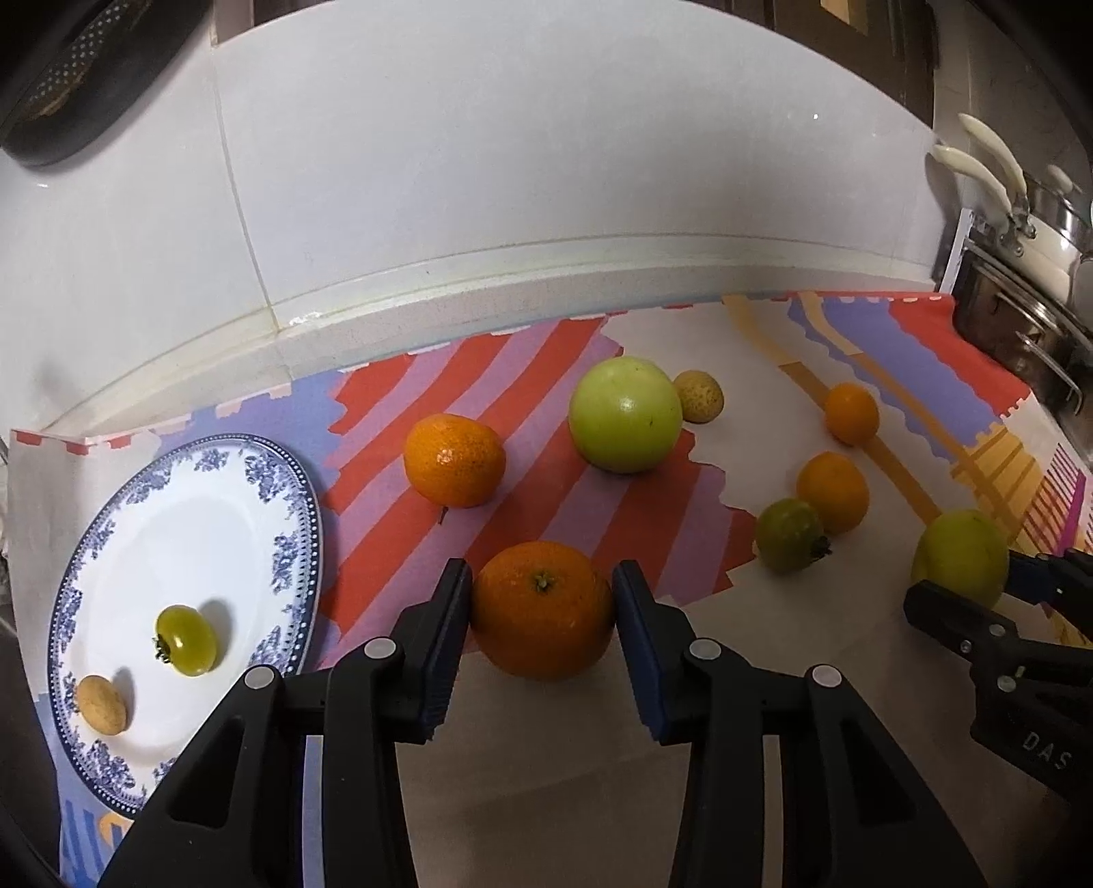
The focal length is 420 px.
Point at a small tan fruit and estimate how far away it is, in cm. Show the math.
Pixel: (700, 393)
Endpoints: (693, 370), (707, 422)
Size in pixels = sqrt((707 - 693)**2 + (422 - 370)**2) = 54 px
True size ~ 2.6 cm
Distance from the camera = focal length * true size / size in pixels = 420 * 2.6 / 54 = 20.2 cm
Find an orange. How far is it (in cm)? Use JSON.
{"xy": [540, 602], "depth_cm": 9.9}
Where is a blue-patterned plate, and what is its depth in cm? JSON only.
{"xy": [218, 531], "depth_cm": 16.1}
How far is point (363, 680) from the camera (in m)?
0.064
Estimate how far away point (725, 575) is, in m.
0.146
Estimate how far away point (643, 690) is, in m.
0.077
